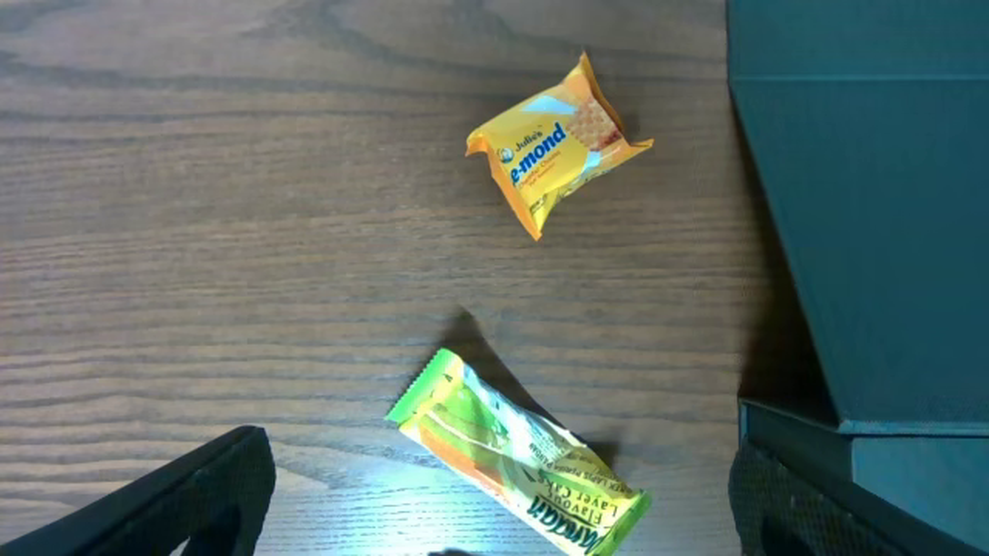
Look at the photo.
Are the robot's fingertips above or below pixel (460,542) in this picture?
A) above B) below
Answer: A) above
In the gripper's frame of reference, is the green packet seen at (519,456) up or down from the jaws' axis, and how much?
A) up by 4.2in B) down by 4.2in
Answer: B) down by 4.2in
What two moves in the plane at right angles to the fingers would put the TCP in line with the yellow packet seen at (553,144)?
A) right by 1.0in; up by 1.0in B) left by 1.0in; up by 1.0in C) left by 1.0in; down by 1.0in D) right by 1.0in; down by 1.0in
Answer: A) right by 1.0in; up by 1.0in
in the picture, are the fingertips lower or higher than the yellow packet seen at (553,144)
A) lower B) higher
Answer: A) lower
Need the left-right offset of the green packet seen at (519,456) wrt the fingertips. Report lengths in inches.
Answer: right by 0.4in
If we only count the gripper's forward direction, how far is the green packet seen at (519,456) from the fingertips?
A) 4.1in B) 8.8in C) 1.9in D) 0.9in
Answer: A) 4.1in
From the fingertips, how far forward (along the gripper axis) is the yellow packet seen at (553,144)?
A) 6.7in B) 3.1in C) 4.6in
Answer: A) 6.7in
